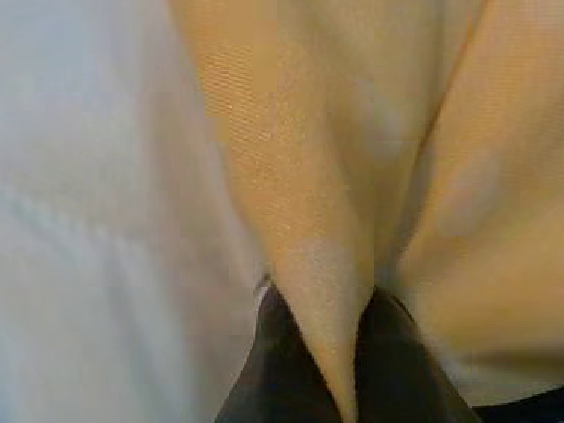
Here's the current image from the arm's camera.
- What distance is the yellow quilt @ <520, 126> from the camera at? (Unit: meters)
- 0.085 m.
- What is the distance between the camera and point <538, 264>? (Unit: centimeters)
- 8.4 cm.
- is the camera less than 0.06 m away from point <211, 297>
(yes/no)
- No.
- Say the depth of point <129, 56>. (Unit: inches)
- 4.0 in.
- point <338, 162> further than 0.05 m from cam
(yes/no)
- Yes.
